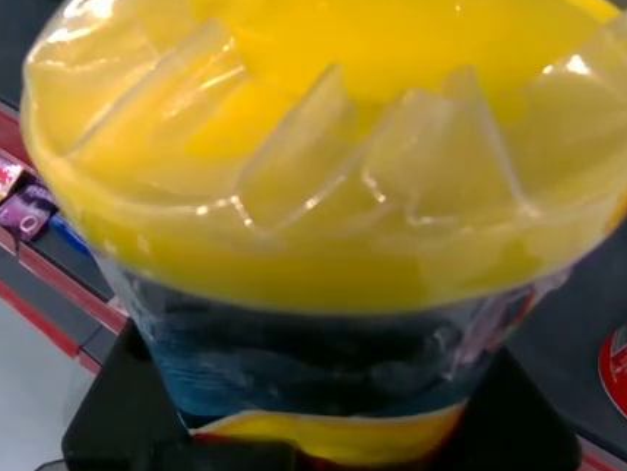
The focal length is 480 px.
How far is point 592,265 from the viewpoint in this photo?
306 millimetres

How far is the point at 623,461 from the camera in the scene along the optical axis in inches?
9.29

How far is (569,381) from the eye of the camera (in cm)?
25.7

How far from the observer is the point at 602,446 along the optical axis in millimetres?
240

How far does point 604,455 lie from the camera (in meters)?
0.24

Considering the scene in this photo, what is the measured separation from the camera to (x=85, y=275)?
0.75 metres

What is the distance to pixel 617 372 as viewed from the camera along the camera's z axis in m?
0.24

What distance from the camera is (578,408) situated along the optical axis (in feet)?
0.81

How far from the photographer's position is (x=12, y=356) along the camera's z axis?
116.2cm

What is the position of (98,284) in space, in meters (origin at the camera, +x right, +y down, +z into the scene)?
(-0.347, 0.080, 0.737)
